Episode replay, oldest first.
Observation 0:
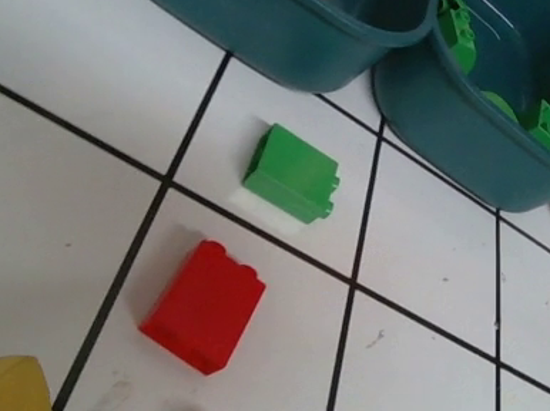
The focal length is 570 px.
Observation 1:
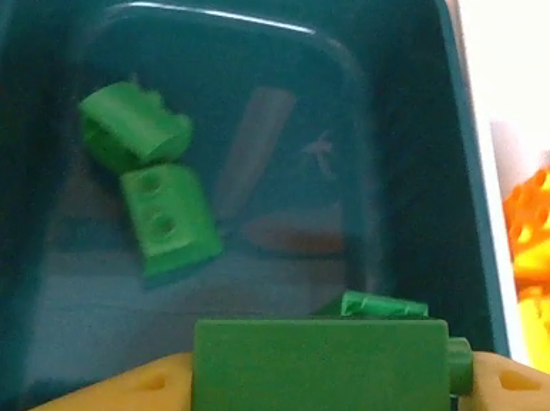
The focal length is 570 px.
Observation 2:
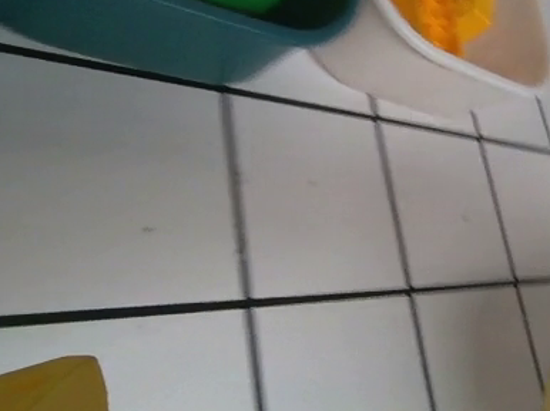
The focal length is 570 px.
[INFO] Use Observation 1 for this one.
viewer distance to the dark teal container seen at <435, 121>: 9 in
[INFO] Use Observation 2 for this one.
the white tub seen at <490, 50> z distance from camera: 14 in
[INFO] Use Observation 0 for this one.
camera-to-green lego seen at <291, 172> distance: 10 in
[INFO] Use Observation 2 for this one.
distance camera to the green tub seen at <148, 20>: 8 in
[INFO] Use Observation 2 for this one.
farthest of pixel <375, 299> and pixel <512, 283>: Pixel <512, 283>
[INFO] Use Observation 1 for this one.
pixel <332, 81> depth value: 11 in
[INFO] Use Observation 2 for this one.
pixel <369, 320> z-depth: 11 in
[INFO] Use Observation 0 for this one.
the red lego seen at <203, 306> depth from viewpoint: 8 in
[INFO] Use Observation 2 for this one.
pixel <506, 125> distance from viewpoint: 16 in
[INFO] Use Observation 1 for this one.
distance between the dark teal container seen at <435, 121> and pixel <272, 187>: 3 in
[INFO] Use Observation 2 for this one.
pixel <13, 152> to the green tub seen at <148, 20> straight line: 3 in
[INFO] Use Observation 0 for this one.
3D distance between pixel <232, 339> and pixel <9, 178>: 4 in
